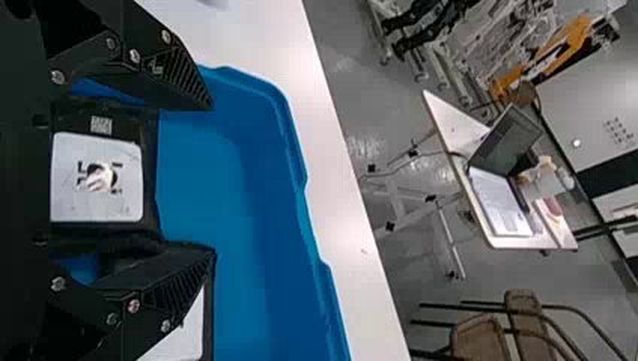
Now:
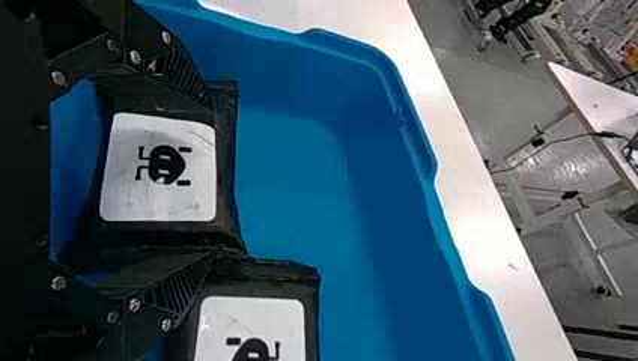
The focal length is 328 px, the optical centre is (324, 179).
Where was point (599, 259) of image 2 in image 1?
[453, 250]
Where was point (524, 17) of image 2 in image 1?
[419, 41]
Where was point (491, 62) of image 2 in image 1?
[390, 76]
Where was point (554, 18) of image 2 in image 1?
[442, 46]
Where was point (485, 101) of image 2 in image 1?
[381, 110]
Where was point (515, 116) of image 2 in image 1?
[404, 127]
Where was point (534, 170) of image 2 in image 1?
[415, 175]
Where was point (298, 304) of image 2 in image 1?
hidden
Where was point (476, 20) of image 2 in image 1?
[381, 36]
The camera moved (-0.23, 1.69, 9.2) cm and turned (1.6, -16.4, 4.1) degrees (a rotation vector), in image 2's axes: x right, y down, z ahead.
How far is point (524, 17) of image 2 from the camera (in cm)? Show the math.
Same point in image 1: (419, 41)
Lens distortion: small
Corrected for the turn = (419, 41) rotated by (-1.6, 16.4, -4.1) degrees = (519, 23)
Parallax in y = 23 - 17 = 6 px, too small to triangulate
Depth by eye ≈ 274.8 cm
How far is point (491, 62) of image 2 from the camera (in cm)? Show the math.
Same point in image 1: (390, 76)
Lens distortion: small
Corrected for the turn = (390, 76) rotated by (-1.6, 16.4, -4.1) degrees = (487, 68)
Parallax in y = 68 - 62 = 6 px, too small to triangulate
Depth by eye ≈ 265.2 cm
